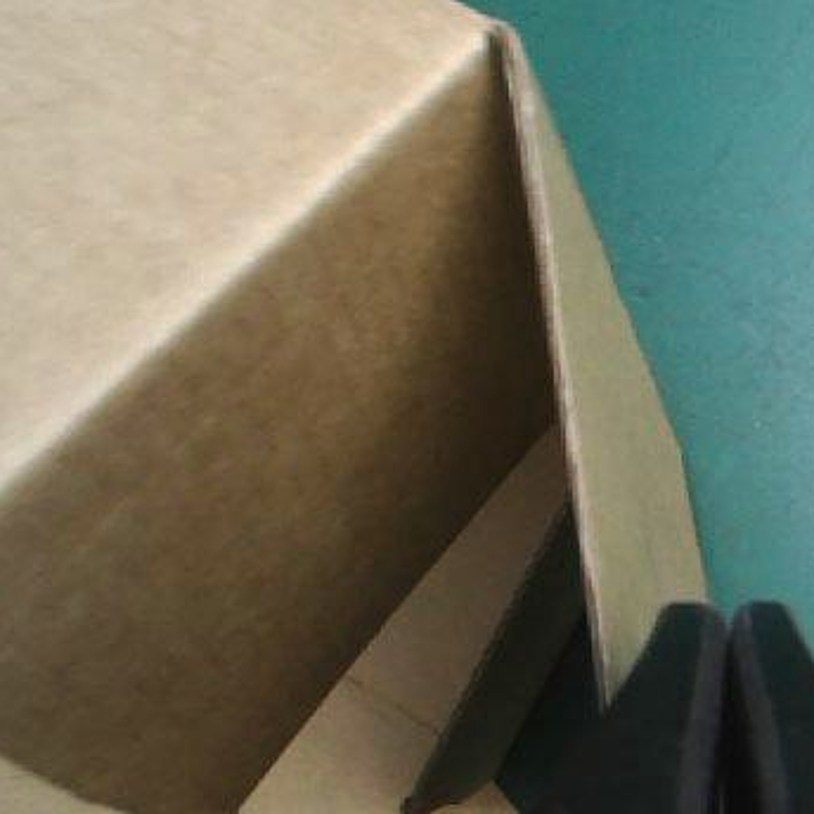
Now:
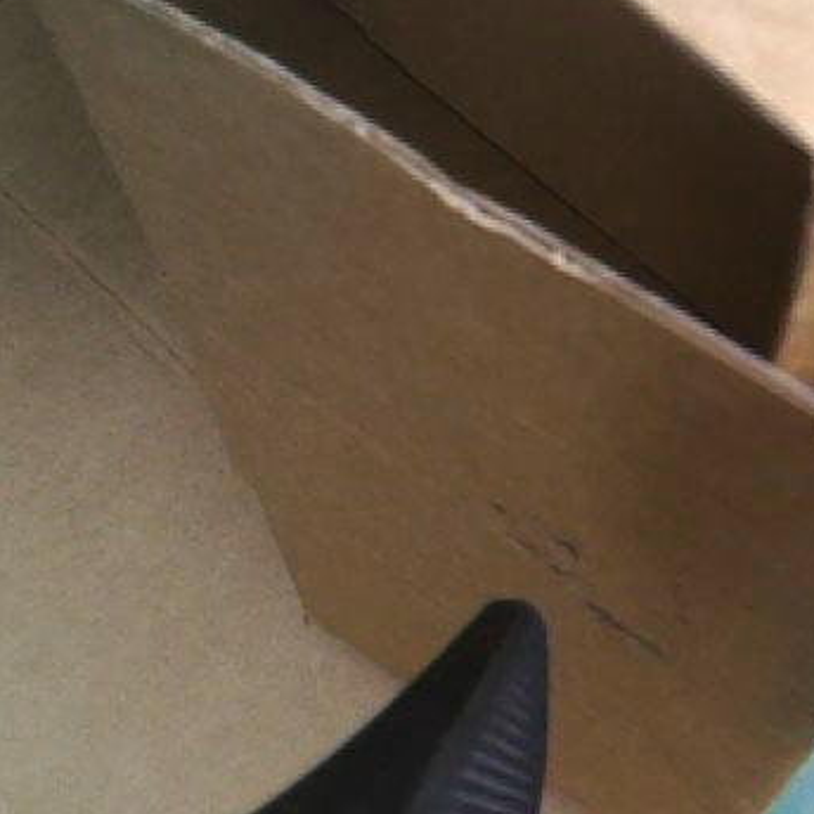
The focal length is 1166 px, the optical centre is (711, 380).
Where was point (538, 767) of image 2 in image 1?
on the gripper
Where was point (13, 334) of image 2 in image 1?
out of view
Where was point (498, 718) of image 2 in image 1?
on the gripper
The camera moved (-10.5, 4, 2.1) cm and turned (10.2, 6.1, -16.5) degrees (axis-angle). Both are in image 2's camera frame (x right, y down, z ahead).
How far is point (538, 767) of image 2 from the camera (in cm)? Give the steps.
In image 1: it moves with the camera, so can't triangulate
Depth ≈ 11.6 cm
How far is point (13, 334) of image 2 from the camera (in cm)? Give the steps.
In image 1: out of view, so can't triangulate
Depth ≈ 29.4 cm
